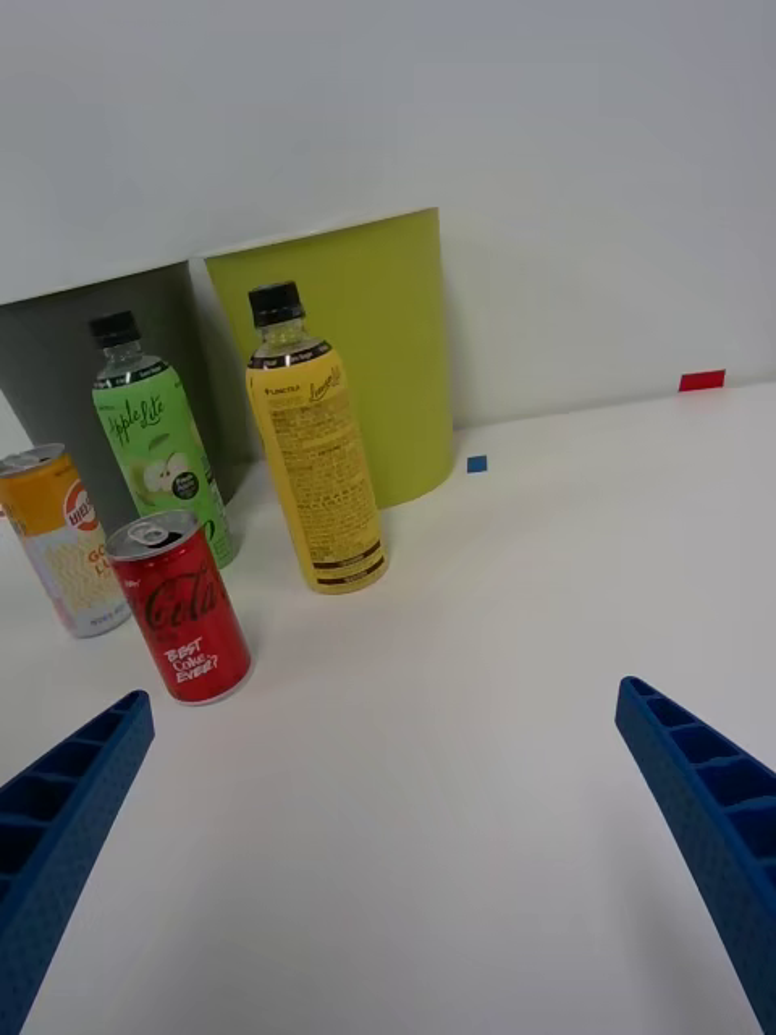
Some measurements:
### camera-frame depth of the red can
342 mm

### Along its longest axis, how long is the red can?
112 mm

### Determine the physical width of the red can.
51 mm

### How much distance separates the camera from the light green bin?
487 mm

